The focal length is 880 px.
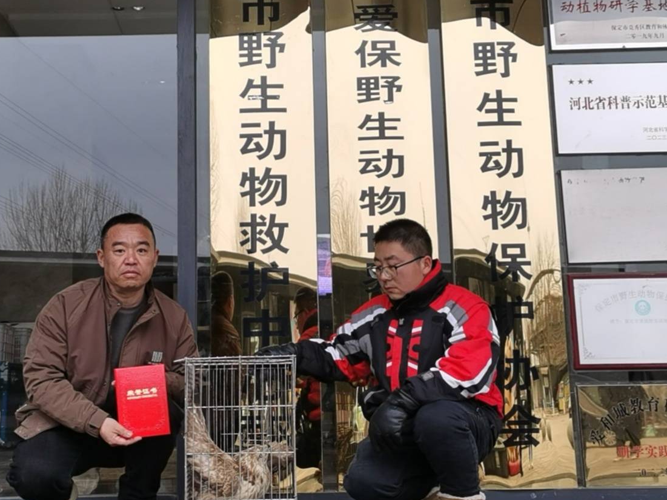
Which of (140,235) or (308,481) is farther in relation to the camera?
(308,481)

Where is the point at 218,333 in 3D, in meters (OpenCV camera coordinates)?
(-0.44, 0.32, 3.35)

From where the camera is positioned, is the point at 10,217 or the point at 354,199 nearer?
the point at 354,199

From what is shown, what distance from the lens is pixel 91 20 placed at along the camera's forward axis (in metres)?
5.11

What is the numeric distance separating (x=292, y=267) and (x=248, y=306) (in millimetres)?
226

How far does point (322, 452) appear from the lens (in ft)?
10.9

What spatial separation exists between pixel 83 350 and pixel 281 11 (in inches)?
65.1

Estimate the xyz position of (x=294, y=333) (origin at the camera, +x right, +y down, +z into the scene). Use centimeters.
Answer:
(-15, 32, 337)

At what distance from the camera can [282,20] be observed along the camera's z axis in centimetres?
356

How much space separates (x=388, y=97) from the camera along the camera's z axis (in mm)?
3540

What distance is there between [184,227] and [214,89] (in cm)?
57

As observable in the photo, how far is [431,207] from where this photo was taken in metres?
3.47

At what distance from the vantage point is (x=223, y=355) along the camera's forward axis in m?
3.33

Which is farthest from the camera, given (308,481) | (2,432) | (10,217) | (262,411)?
(10,217)

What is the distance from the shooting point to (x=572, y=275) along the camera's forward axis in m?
3.46

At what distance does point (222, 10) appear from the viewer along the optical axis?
355cm

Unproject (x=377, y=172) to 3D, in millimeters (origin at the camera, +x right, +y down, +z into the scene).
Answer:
(170, -306, 3491)

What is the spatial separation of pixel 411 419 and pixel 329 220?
1.12 m

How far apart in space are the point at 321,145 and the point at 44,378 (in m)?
1.45

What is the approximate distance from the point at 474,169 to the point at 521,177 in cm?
18

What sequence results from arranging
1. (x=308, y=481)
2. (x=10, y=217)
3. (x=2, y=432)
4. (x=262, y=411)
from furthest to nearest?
(x=10, y=217)
(x=2, y=432)
(x=308, y=481)
(x=262, y=411)

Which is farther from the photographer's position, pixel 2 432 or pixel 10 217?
pixel 10 217

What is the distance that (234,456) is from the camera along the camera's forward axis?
2.39 m
